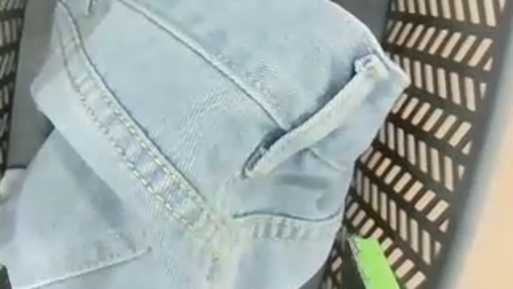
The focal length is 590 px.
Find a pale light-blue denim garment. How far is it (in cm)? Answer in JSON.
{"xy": [212, 95], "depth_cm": 18.2}
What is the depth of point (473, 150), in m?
0.22
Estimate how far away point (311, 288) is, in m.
0.35
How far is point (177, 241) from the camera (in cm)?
18.0
